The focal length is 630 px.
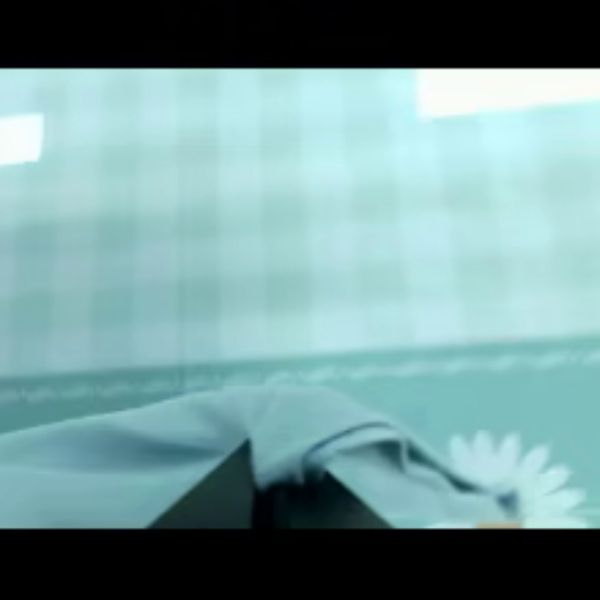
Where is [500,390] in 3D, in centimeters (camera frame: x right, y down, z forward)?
(14.8, 6.8, 47.4)

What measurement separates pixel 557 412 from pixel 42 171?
496 mm

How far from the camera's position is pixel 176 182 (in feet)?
1.893

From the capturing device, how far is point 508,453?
461 mm

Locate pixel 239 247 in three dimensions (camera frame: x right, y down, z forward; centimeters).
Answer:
(-5.3, -4.5, 54.8)

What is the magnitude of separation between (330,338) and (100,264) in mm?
219

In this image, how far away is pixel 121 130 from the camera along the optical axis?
1.973 feet

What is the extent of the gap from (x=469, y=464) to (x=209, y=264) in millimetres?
266

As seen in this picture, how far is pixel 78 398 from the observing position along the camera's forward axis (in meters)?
0.517

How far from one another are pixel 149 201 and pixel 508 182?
312mm

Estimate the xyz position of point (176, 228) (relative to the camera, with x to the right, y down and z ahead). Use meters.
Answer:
(-0.111, -0.064, 0.562)

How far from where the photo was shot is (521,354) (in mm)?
482

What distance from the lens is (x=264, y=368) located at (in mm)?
506

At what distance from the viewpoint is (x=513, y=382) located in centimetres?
47.5

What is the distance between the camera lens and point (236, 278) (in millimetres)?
538

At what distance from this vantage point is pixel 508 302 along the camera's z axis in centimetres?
49.8

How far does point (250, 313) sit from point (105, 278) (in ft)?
0.453

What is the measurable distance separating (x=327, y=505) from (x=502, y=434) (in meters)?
0.359
